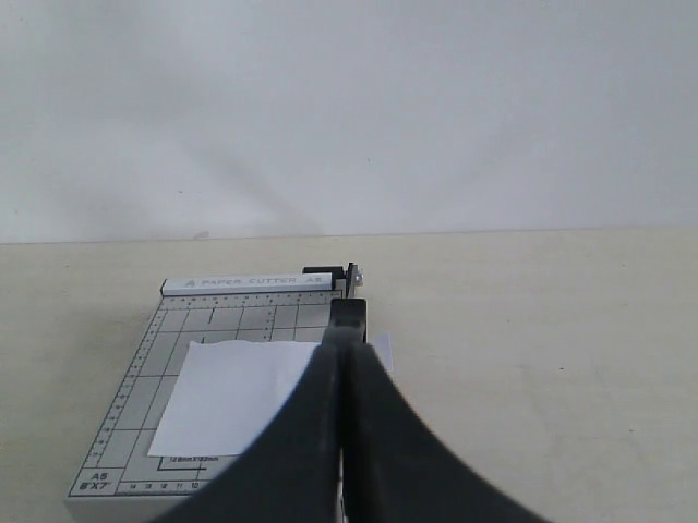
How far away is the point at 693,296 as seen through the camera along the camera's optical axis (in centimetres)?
52.3

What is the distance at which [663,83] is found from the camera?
53.4 cm

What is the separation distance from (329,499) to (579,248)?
59.6 centimetres

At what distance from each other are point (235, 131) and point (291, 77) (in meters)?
0.089

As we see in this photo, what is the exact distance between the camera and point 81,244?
2.212 feet

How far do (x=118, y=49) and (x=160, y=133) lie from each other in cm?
9.3

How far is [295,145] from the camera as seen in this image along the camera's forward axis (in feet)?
1.953

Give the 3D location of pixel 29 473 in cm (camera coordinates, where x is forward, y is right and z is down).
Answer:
(40.2, -23.2, 17.9)

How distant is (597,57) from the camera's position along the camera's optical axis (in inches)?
20.62

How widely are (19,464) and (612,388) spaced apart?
1.522 feet

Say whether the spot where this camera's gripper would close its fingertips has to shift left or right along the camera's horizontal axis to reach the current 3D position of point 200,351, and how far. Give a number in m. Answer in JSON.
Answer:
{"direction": "left", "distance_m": 0.119}

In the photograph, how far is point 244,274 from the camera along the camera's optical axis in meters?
0.599

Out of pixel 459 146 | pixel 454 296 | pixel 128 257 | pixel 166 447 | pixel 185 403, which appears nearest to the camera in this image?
pixel 166 447

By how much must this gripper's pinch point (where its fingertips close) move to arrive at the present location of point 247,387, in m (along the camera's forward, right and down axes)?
(0.291, -0.074, 0.084)

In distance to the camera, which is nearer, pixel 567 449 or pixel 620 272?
pixel 567 449

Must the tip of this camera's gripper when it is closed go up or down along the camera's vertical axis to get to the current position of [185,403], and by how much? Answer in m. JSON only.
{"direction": "down", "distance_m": 0.094}

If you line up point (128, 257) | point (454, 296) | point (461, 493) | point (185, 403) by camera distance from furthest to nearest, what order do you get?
point (128, 257) > point (454, 296) > point (185, 403) > point (461, 493)

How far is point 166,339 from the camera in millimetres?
464

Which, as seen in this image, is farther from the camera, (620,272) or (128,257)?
(128,257)

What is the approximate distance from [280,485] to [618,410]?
1.409 feet

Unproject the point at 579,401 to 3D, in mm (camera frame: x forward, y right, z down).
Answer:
(429, 186, 134)

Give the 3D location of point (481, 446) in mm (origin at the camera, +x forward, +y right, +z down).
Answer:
(400, 102, 158)

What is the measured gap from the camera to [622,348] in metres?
0.473

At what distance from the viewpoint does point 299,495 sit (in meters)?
0.065

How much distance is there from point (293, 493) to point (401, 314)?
1.536ft

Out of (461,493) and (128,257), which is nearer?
(461,493)

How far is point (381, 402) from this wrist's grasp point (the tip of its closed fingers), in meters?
0.030
